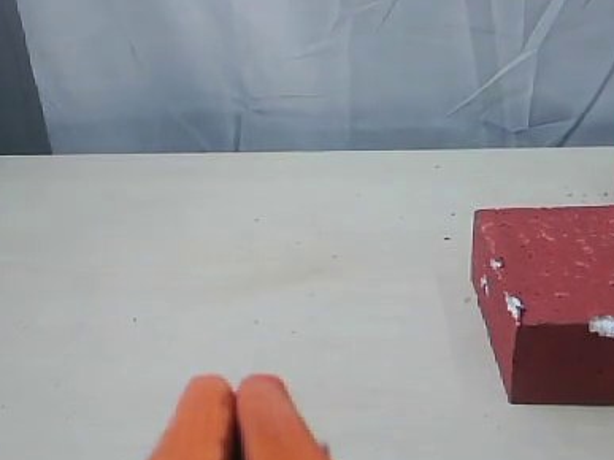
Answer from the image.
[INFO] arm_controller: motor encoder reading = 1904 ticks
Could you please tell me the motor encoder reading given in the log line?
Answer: The motor encoder reading is 1904 ticks.
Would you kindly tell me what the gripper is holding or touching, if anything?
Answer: The gripper does not appear to be holding anything.
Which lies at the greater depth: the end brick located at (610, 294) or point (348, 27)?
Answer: Point (348, 27)
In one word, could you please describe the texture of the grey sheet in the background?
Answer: Wrinkled
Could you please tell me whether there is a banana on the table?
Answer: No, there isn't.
